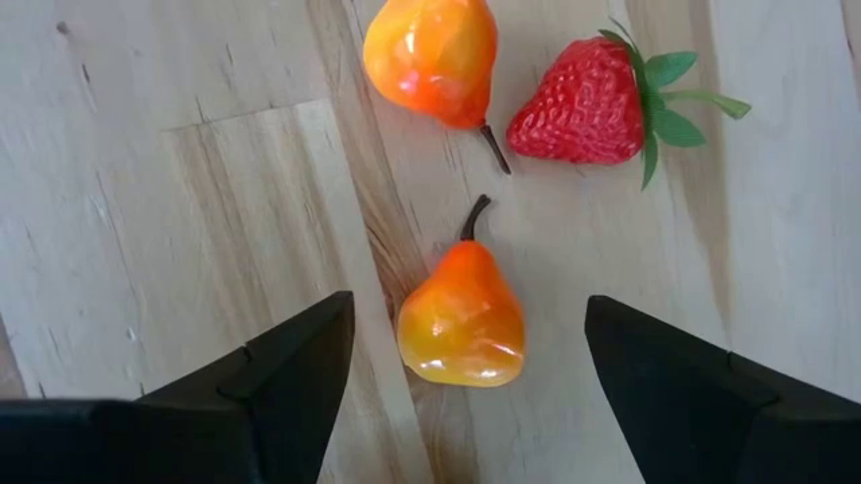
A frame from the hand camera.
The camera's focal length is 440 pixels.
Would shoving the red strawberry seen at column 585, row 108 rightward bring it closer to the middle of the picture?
no
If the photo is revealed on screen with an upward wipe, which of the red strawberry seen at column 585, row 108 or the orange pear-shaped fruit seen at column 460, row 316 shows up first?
the orange pear-shaped fruit
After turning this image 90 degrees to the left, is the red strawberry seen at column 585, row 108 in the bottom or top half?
top
